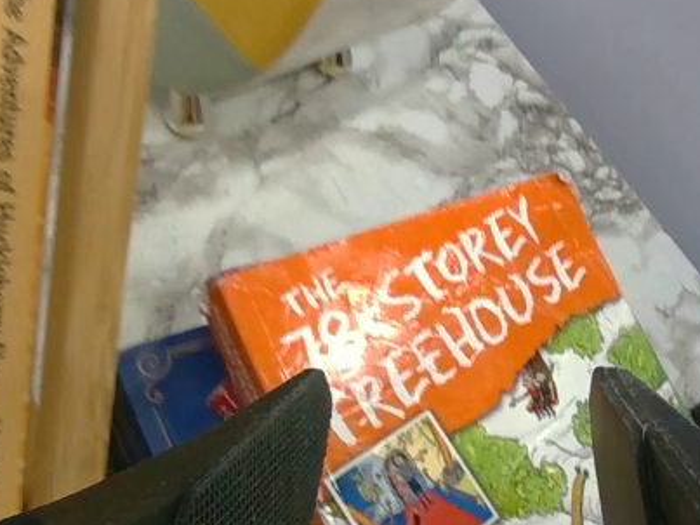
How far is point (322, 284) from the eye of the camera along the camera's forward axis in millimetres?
232

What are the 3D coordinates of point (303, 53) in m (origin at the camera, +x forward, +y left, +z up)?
(0.378, 0.021, 0.101)

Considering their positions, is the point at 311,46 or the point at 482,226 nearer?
the point at 482,226

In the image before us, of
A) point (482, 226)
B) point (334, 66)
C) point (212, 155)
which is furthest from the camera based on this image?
point (334, 66)

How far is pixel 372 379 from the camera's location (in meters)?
0.224

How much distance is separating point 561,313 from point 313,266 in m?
0.086

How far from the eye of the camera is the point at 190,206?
0.431m

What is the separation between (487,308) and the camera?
0.243 meters

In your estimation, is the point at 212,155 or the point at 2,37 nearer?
the point at 2,37

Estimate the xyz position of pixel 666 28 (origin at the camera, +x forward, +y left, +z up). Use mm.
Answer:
(619, -272, 204)

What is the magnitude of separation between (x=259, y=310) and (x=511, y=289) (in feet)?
0.272

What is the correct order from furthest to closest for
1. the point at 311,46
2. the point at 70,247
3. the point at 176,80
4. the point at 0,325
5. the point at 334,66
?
the point at 334,66 > the point at 176,80 > the point at 311,46 > the point at 0,325 > the point at 70,247

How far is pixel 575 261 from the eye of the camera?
258 mm

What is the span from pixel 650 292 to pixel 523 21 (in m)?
0.292

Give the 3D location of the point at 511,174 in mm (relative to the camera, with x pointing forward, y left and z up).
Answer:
(576, -126, 68)

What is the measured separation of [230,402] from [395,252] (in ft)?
0.245

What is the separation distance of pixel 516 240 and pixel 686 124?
1.541ft

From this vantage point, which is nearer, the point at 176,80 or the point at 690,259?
the point at 176,80

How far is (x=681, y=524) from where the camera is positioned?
0.076m

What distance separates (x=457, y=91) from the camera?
0.596 meters

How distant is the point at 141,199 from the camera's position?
42.0cm

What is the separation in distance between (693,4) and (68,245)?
57.9 centimetres

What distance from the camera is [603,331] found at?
251 millimetres
